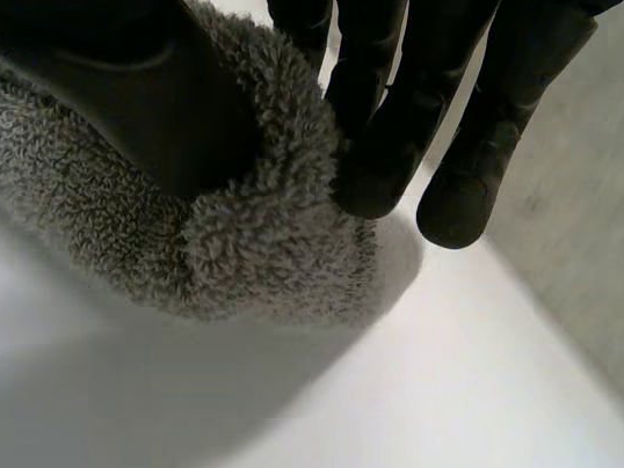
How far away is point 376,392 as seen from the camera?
236 mm

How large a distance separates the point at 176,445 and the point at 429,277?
11.33 inches

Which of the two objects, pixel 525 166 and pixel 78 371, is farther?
pixel 525 166

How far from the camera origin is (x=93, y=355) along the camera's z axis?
0.154 m

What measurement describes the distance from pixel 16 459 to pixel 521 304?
0.522 meters

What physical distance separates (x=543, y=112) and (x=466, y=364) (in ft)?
1.257

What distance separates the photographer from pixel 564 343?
0.543 metres

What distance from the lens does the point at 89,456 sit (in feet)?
0.419

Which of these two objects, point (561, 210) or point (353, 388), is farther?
point (561, 210)

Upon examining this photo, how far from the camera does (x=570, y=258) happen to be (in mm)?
556

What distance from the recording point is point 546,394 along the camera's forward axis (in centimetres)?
38.5

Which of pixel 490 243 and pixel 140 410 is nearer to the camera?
pixel 140 410

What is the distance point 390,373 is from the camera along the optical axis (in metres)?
0.256

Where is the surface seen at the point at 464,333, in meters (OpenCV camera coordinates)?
(0.120, 0.078, 0.358)

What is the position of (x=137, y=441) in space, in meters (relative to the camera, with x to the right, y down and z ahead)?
(-0.055, 0.065, 0.140)

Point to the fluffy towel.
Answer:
(253, 240)

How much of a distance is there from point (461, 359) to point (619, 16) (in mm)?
454

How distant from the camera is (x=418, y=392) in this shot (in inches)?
10.19
